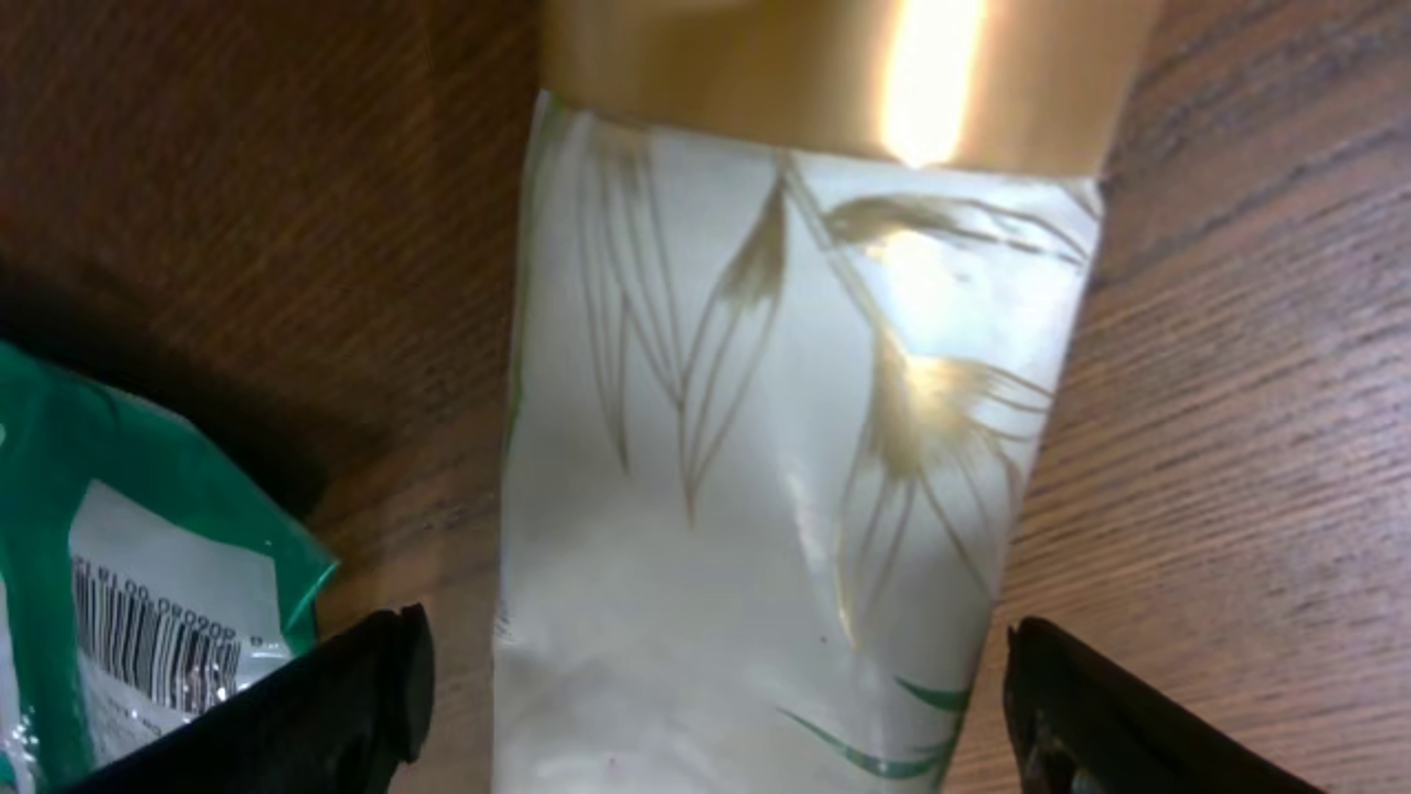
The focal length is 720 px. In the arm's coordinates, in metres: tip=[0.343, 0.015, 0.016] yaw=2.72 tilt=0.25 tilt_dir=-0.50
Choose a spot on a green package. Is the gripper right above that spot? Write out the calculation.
Green package: pixel (164, 572)
Spot straight below the gripper: (697, 657)
Error right in the picture ≈ -0.107 m
Error up in the picture ≈ -0.015 m (measured parallel to the ground, though from here the point appears above the landing spot)
Picture right, in the arm's axes = (cos(yaw), sin(yaw)) = (cos(2.72), sin(2.72)) = (-0.912, 0.409)
Picture up, in the arm's axes = (-sin(yaw), cos(yaw)) = (-0.409, -0.912)
Move = error right × picture right + error up × picture up = -0.107 × (-0.912, 0.409) + (-0.015) × (-0.409, -0.912) = (0.104, -0.030) m
New position = tip + move = (0.343, 0.015) + (0.104, -0.030) = (0.447, -0.015) m
Length of the move = √(0.104² + (-0.030)²) = 0.108 m
Lined up (within 0.02 m)? 0.108 ≥ 0.02, so no
